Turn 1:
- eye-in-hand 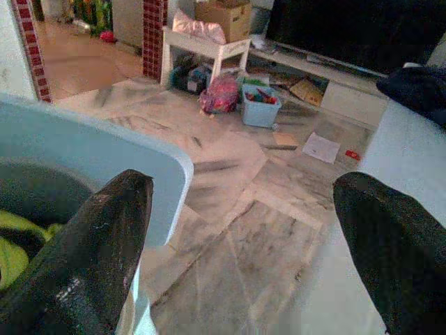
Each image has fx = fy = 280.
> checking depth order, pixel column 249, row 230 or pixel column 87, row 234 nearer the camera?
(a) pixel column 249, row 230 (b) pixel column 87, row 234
b
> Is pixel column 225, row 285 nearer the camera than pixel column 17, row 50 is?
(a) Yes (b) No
a
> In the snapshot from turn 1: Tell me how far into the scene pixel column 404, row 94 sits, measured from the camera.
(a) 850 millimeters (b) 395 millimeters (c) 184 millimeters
b
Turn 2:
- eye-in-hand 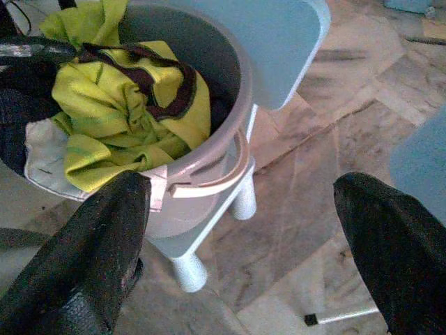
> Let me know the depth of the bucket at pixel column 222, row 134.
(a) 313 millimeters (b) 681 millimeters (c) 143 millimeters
a
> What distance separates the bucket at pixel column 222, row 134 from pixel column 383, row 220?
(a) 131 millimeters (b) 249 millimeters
b
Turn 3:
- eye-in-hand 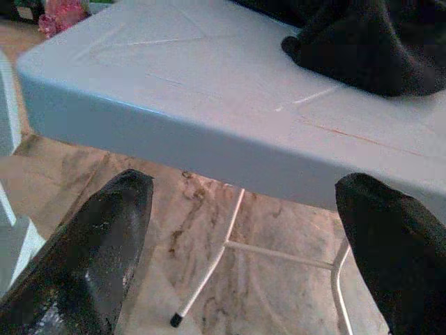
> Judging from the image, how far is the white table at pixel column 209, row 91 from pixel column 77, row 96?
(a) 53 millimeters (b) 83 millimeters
b
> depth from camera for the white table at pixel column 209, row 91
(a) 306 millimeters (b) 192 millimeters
b
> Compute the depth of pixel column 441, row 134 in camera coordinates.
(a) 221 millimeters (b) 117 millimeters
a
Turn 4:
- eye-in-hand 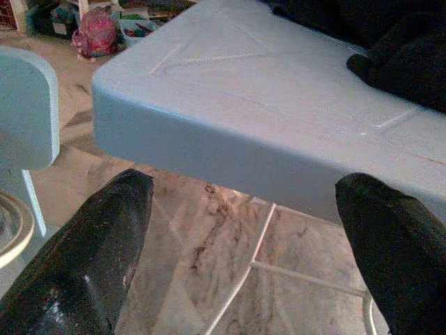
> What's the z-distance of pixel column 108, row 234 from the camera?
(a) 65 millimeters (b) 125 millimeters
a
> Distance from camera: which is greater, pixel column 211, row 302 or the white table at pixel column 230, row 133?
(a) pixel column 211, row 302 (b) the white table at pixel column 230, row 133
a
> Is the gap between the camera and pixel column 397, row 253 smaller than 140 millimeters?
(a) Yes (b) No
a
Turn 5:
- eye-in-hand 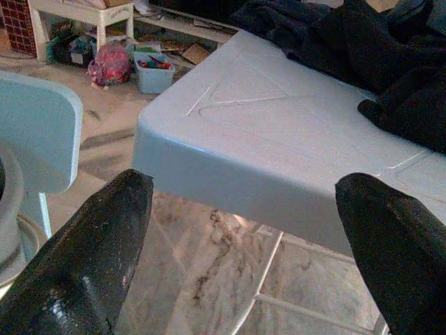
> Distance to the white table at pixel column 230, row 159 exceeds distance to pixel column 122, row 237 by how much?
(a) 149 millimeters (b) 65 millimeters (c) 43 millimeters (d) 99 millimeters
d
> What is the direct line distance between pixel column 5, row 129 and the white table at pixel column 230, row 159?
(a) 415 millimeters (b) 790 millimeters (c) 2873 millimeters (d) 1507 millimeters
a
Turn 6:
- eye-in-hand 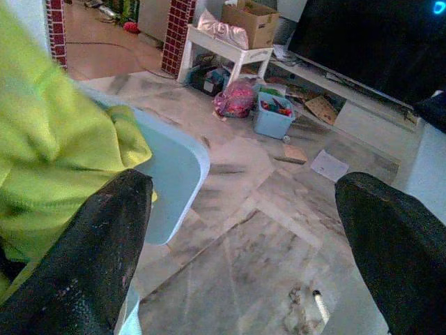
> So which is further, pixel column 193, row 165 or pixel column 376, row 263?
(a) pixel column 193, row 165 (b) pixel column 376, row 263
a
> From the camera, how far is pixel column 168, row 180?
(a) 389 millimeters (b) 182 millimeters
a
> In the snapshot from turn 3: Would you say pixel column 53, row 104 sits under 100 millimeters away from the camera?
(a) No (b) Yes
a
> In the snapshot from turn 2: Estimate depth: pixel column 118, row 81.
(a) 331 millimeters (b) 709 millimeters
a
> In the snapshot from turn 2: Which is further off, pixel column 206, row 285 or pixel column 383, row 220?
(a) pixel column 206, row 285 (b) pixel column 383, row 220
a
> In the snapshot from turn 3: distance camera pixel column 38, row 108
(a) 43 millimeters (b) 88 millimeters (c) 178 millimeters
c
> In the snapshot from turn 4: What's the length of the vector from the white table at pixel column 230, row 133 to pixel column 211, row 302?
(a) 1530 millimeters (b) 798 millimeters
b
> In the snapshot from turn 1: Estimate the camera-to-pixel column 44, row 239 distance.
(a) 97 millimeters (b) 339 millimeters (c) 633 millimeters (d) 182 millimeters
b
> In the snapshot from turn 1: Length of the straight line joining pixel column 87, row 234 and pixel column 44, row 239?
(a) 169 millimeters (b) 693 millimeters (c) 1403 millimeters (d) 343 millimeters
d
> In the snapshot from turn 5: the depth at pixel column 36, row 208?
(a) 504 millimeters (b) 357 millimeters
a
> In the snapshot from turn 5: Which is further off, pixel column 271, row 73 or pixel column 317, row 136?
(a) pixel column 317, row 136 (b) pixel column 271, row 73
b
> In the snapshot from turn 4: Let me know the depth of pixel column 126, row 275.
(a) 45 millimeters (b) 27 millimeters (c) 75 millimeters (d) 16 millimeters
c
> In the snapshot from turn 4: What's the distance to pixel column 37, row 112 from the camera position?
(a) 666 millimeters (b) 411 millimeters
b
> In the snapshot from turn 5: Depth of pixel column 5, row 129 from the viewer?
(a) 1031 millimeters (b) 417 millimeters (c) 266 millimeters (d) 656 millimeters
b
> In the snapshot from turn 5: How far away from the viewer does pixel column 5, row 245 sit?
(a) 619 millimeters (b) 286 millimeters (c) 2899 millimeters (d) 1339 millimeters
b
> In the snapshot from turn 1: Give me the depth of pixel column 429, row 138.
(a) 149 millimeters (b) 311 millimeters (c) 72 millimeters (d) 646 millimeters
b
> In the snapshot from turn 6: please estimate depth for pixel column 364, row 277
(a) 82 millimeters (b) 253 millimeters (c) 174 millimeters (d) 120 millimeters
a
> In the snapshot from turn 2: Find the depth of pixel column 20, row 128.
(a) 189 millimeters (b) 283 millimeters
b
